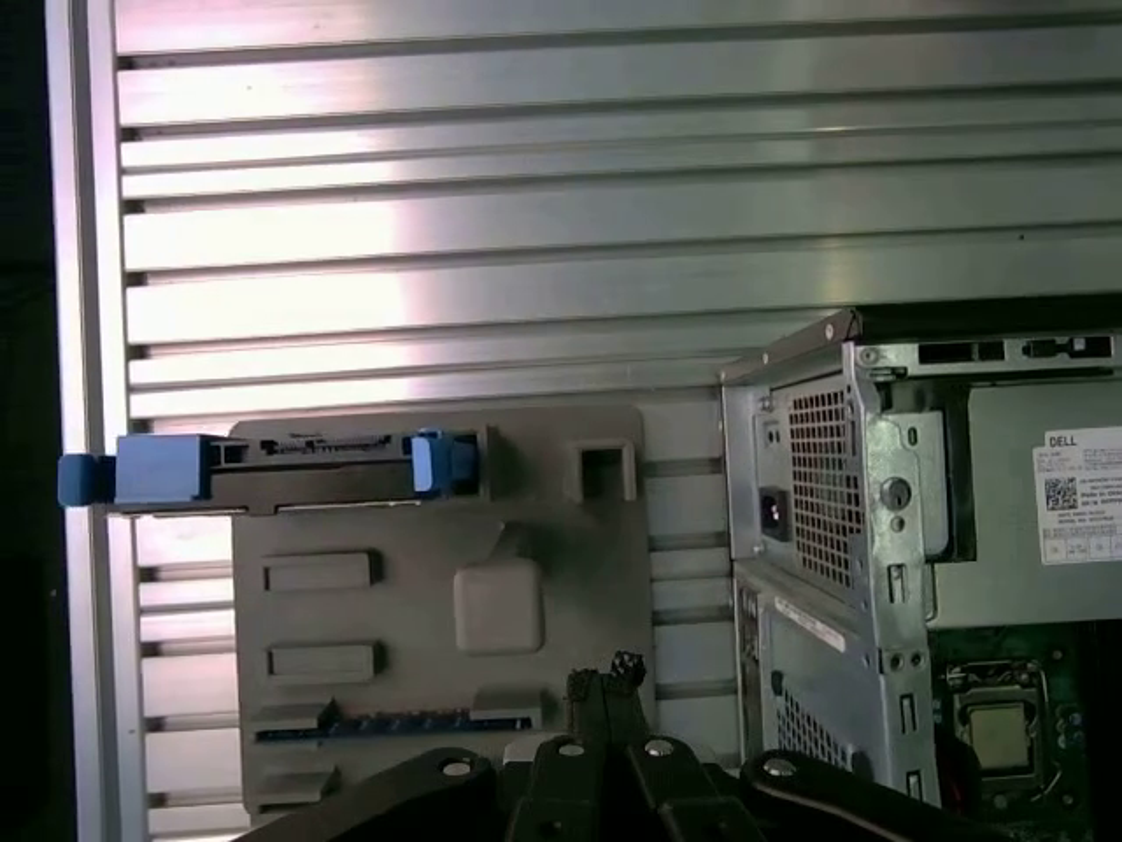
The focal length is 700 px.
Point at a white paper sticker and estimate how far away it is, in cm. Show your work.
Pixel: (1077, 465)
Endpoints: (1077, 430), (1077, 562)
Size in the image = 562 - 430 = 132 px
Actual size ~ 4.2 cm
Distance from the camera = focal length * actual size / size in the image = 700 * 4.2 / 132 = 22.3 cm
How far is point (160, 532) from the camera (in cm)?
36.9
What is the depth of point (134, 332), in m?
0.373
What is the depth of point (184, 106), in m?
0.377
